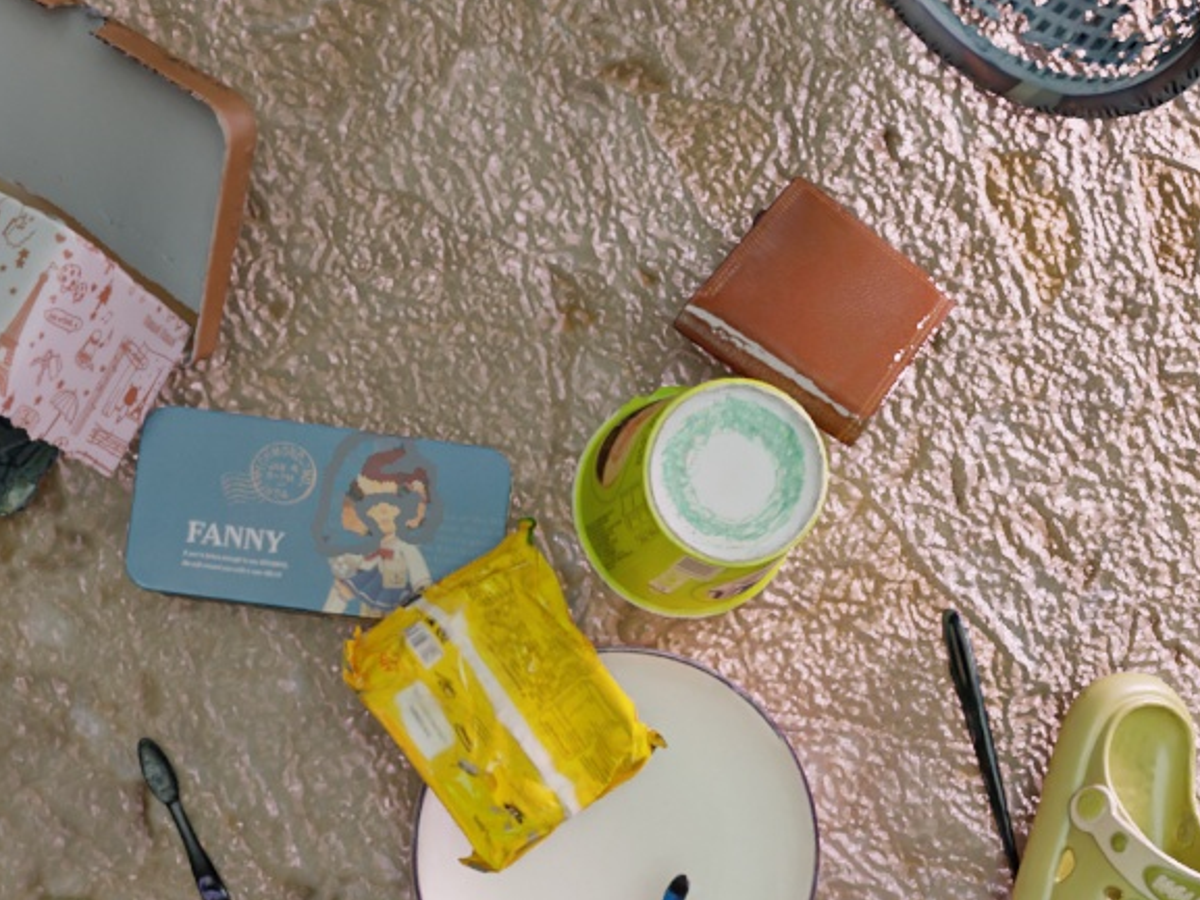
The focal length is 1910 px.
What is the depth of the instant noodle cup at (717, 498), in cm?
86.1
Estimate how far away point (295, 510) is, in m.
0.846
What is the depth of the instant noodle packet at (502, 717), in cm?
84.0
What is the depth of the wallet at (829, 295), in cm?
88.6
